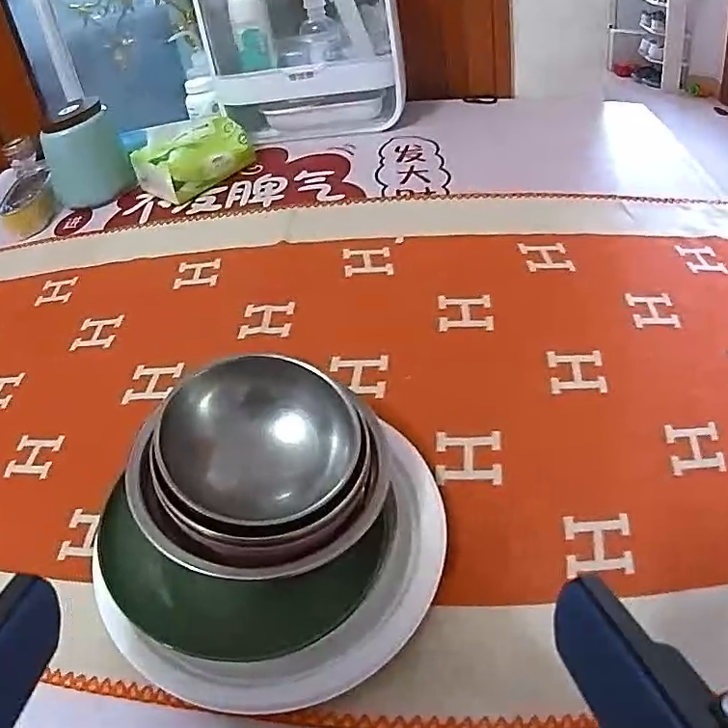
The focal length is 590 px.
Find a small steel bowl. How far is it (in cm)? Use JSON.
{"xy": [258, 441], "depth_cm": 32.0}
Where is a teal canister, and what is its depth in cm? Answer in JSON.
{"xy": [82, 149], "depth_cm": 67.0}
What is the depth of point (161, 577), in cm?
32.6
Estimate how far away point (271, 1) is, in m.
0.64
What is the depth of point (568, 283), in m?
0.49
